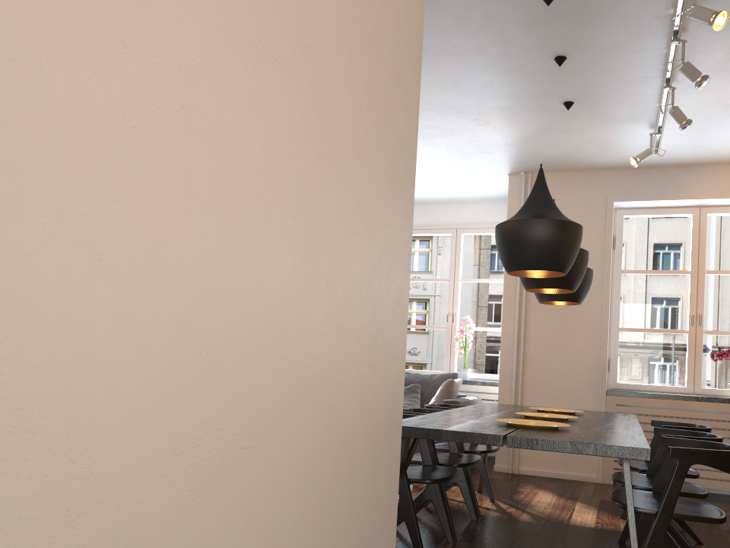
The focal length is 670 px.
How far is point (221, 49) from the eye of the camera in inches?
27.7

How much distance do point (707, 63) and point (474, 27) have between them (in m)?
1.43

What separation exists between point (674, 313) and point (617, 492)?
54.0 metres

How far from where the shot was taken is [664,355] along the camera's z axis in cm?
5170

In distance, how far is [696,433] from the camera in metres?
3.59

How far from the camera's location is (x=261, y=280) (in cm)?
77

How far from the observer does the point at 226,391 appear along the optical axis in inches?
27.8

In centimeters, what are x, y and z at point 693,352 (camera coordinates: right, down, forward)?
(288, 69, 589)

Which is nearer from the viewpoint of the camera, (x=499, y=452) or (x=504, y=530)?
(x=504, y=530)

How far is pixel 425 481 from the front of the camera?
3081mm

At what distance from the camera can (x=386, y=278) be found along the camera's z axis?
1187mm

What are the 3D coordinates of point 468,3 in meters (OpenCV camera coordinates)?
(0.53, -1.37, 3.55)

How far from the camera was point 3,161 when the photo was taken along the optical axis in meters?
0.45

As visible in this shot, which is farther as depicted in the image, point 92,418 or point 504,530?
point 504,530

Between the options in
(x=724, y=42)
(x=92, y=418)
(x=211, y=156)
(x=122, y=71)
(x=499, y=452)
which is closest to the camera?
(x=92, y=418)

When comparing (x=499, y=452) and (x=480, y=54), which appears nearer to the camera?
(x=480, y=54)

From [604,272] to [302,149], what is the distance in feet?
18.4

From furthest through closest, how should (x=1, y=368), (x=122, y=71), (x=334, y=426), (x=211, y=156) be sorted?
(x=334, y=426) > (x=211, y=156) > (x=122, y=71) > (x=1, y=368)

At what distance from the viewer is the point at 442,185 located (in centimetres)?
700

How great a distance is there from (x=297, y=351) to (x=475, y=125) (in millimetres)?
4664

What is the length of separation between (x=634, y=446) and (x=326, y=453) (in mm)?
1966

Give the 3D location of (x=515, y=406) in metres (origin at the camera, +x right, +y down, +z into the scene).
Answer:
(1.10, 0.96, 4.83)

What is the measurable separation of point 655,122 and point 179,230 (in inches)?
198
